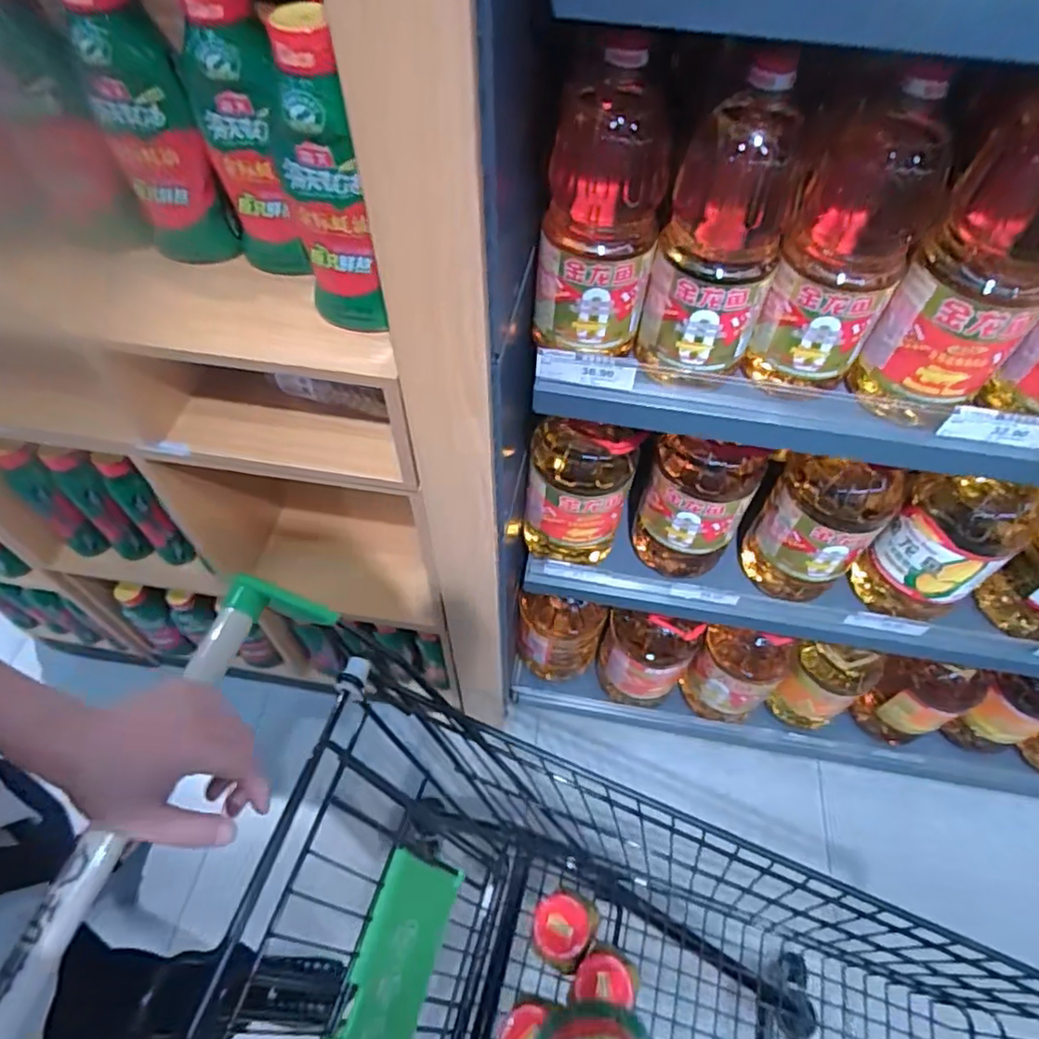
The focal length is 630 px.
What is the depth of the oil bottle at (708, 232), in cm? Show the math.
Endpoints: (768, 49), (686, 375)
True size: about 30.6 cm
Size in the image = sqrt((768 - 686)^2 + (375 - 49)^2) = 336 px
Distance = focal length * true size / size in the image = 630 * 30.6 / 336 = 57.4 cm
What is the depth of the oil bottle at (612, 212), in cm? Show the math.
Endpoints: (626, 30), (587, 354)
True size: about 30.1 cm
Size in the image = sqrt((626 - 587)^2 + (354 - 30)^2) = 326 px
Distance = focal length * true size / size in the image = 630 * 30.1 / 326 = 58.2 cm
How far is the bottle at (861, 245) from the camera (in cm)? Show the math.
Endpoints: (937, 61), (775, 383)
True size: about 33.2 cm
Size in the image = sqrt((937 - 775)^2 + (383 - 61)^2) = 360 px
Distance = focal length * true size / size in the image = 630 * 33.2 / 360 = 58.1 cm
